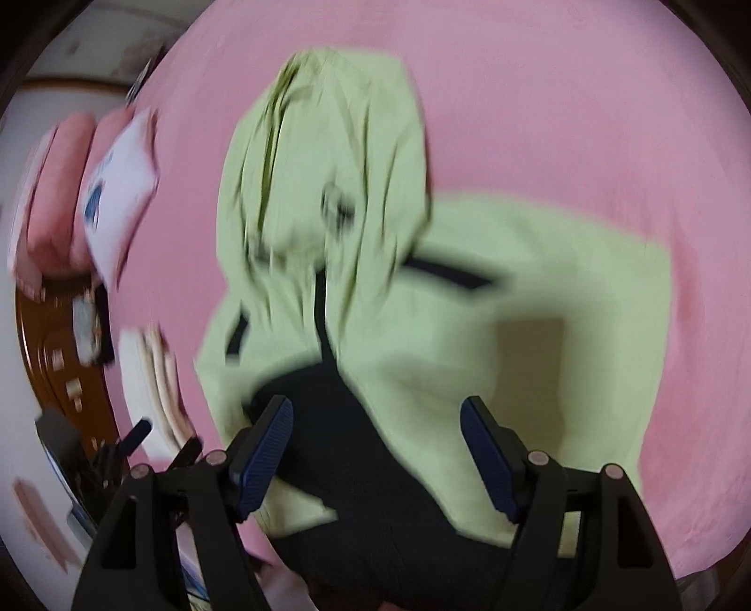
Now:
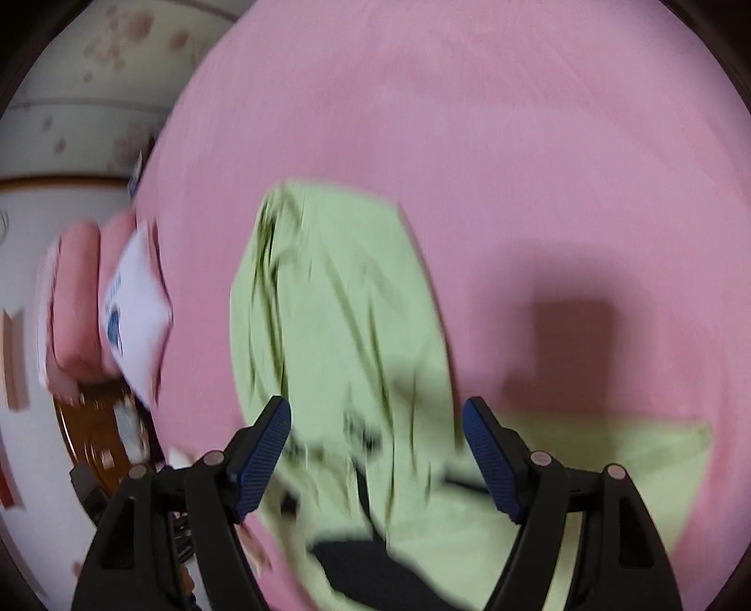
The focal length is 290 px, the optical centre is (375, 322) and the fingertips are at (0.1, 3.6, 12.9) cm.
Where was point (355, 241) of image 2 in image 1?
[364, 73]
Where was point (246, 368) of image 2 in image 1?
[232, 188]
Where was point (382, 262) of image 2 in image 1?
[383, 81]
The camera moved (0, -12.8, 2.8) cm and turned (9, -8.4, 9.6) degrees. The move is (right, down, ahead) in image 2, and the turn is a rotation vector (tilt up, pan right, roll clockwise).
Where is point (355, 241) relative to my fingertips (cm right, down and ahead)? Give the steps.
In image 1: (364, 73)
Lens distortion: too large to triangulate
Depth ≈ 18.7 cm
Right of the camera ≈ -1.3 cm
Down from the camera ≈ -5.4 cm
Offset = (right, down, depth) - fingertips = (-1.3, -5.4, 18.7) - (0.1, 3.6, 12.9) = (-1.4, -9.0, 5.8) cm
Between the fingers? no
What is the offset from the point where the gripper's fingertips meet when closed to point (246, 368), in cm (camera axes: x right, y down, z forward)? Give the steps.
In image 1: (232, 188)
Lens distortion: too large to triangulate
Depth ≈ 27.8 cm
Right of the camera ≈ -13.4 cm
Down from the camera ≈ 4.7 cm
Offset = (right, down, depth) - fingertips = (-13.4, 4.7, 27.8) - (0.1, 3.6, 12.9) = (-13.5, 1.1, 14.9) cm
Between the fingers? no
